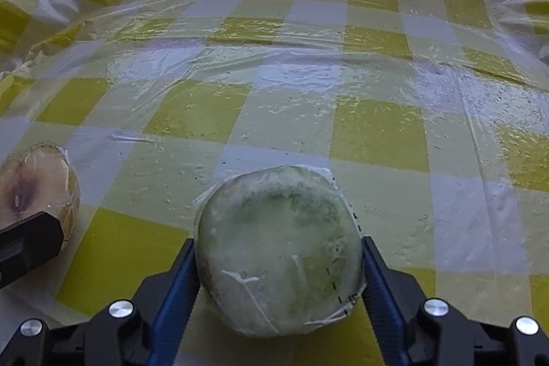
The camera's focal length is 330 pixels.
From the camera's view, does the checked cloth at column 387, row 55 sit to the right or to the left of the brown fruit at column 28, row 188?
right
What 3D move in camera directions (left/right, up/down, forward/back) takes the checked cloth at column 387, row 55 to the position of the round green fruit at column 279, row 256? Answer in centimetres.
left 8.6 cm / down 11.7 cm / back 13.9 cm
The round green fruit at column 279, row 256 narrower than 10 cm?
yes
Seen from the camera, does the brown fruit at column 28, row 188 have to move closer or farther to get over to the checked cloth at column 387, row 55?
farther
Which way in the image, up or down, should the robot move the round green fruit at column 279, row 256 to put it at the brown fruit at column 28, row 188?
up
